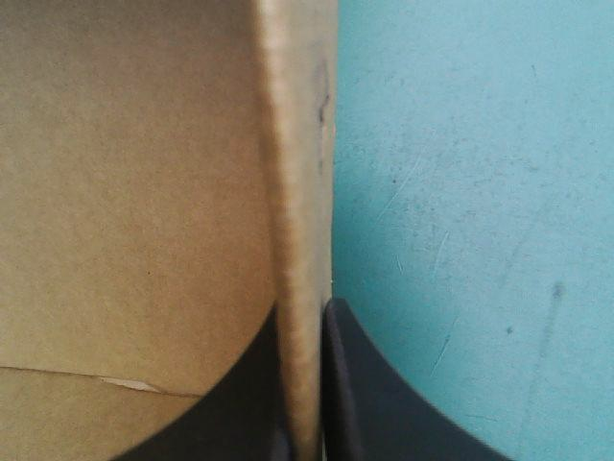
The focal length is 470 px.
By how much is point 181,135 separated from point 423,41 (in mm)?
232

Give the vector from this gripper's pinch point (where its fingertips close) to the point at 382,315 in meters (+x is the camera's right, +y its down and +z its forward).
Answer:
(0.048, 0.037, 0.185)

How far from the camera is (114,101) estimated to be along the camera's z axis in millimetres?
157

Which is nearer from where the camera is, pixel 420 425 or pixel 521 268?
pixel 420 425

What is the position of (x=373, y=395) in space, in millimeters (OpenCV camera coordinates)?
(11, 30, 78)

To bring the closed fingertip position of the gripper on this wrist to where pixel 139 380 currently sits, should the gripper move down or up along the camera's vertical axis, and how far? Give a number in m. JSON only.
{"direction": "down", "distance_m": 0.038}

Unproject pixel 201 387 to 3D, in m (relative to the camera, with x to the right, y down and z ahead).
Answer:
(-0.041, 0.072, 0.191)

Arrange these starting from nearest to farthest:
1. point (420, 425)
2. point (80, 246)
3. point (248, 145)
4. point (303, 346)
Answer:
point (420, 425), point (303, 346), point (248, 145), point (80, 246)

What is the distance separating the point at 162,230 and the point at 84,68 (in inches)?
2.32

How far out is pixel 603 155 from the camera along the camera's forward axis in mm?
296

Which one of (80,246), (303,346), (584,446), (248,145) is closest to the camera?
(303,346)

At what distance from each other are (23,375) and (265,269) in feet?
0.400

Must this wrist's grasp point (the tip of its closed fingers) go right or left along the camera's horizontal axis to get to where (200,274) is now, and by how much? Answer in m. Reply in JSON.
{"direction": "left", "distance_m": 0.040}

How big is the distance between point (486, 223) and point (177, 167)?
0.704 feet

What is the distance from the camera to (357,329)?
10.0 cm

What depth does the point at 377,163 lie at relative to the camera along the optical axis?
324mm

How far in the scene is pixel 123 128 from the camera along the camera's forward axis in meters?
0.160

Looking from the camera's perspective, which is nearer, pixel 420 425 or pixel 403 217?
pixel 420 425

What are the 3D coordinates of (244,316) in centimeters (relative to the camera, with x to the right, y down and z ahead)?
(-2.3, 4.0, 17.6)

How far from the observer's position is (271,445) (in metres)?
0.062

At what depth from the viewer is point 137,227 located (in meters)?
0.172

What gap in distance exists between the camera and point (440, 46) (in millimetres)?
329

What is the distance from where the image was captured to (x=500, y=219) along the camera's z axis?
0.302 meters

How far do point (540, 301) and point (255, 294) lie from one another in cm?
20.1

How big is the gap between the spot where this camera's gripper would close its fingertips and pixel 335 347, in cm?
2.9

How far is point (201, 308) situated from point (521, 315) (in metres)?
0.206
